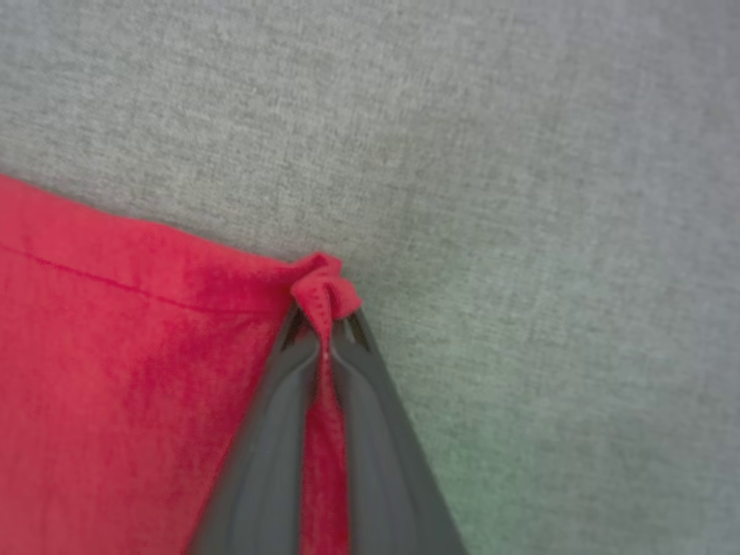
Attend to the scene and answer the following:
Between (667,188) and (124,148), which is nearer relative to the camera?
(124,148)

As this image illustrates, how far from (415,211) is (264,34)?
0.058 meters

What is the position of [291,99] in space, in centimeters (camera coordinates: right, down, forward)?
(-1.9, -4.4, 9.0)

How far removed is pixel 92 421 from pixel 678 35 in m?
0.185

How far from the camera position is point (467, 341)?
0.100 metres

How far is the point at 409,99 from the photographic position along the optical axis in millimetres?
96

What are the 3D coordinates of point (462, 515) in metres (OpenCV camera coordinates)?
(0.024, 0.063, 0.103)

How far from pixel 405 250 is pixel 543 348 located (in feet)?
0.147

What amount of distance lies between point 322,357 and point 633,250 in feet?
0.291

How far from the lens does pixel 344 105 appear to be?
0.093 metres

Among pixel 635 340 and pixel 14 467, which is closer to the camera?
pixel 14 467

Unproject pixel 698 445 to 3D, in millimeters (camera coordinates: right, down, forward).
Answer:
(93, 48, 115)

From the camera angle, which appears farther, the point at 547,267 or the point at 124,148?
the point at 547,267

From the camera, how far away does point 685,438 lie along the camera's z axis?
0.114 meters

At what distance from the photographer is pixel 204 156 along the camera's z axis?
87 millimetres

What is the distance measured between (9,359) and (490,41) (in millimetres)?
142

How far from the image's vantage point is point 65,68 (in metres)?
0.080

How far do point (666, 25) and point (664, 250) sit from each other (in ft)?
0.209

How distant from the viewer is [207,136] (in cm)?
8.7

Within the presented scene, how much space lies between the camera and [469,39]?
0.099 meters

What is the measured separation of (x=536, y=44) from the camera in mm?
103
